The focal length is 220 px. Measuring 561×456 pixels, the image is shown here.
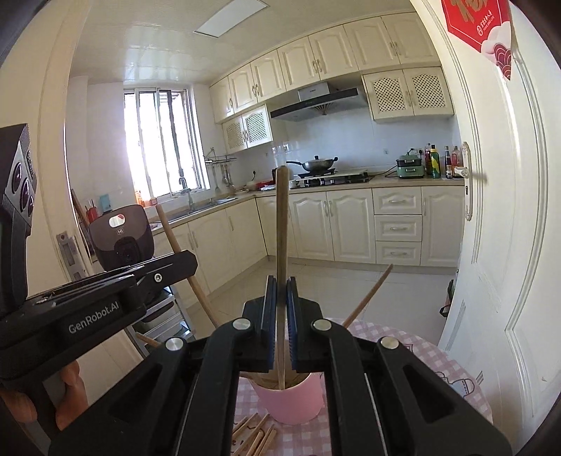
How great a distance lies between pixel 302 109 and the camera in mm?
1801

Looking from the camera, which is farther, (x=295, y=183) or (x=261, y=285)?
(x=295, y=183)

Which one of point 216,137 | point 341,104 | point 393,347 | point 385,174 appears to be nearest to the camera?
point 393,347

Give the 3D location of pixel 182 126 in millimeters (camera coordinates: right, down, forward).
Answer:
(-1168, -1223, 2215)

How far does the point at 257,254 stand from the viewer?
7.624ft

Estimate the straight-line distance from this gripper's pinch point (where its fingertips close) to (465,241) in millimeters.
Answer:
762

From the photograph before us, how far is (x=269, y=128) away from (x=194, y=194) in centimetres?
110.8

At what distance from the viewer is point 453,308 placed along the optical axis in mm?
607

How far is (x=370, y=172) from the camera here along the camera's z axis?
201.2 cm

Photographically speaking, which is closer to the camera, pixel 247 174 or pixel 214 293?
pixel 214 293

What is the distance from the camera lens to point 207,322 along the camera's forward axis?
1.501m

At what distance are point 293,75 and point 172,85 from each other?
4.831 ft

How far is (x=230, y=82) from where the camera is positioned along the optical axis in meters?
2.131

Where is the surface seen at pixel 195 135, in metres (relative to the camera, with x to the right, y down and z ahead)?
(-1.015, -1.117, 2.309)

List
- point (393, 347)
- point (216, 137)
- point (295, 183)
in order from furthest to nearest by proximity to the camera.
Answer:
point (216, 137) > point (295, 183) > point (393, 347)

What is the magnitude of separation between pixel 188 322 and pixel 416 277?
1.665 meters

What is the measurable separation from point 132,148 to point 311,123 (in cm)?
193.9

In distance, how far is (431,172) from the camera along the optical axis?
143.5 cm

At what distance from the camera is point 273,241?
2.338 m

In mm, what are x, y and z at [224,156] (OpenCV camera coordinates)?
(-710, -912, 2615)

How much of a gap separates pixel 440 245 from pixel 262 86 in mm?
2260

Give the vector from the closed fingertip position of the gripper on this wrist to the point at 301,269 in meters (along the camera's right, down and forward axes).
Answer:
(0.216, 0.374, 1.981)

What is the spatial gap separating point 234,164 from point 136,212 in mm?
2155

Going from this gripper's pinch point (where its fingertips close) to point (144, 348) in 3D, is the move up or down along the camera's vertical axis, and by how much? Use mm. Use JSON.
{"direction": "down", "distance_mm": 499}

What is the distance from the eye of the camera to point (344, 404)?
0.042 meters

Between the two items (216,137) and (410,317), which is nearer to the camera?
(410,317)

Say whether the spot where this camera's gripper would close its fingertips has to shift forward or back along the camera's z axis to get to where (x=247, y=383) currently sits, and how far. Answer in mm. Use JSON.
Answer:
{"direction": "forward", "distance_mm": 152}
